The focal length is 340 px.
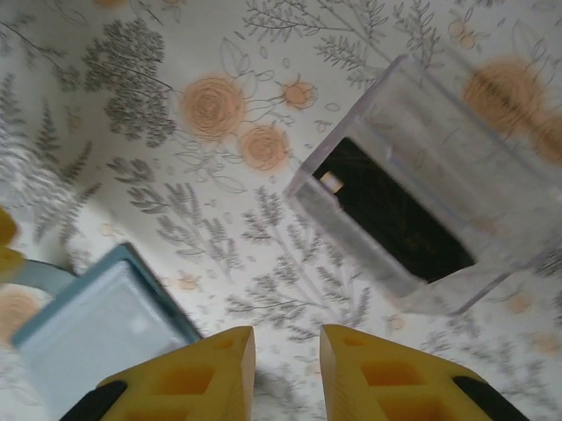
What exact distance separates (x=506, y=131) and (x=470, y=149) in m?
0.023

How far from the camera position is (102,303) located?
0.694 ft

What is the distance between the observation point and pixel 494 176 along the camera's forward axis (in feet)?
0.656

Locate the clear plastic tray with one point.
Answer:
(440, 132)

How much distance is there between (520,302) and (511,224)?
1.81 inches

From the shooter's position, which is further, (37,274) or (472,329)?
(37,274)

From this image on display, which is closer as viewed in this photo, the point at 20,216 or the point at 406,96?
the point at 406,96

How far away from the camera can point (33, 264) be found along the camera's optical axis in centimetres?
22.5

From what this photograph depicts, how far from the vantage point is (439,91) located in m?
0.202

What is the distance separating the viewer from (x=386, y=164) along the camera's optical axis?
0.672 ft

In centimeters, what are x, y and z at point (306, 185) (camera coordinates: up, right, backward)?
(1.5, 1.3, -20.6)

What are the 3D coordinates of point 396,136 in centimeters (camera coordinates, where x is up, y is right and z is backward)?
(4.4, 6.7, -20.4)

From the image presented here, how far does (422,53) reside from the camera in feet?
0.664

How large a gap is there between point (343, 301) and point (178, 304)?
0.104 meters

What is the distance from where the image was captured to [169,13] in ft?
0.709

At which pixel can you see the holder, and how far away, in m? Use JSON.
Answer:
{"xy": [105, 324], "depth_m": 0.211}

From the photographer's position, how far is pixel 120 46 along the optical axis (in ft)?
0.720

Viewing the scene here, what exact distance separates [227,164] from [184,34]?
0.087 meters
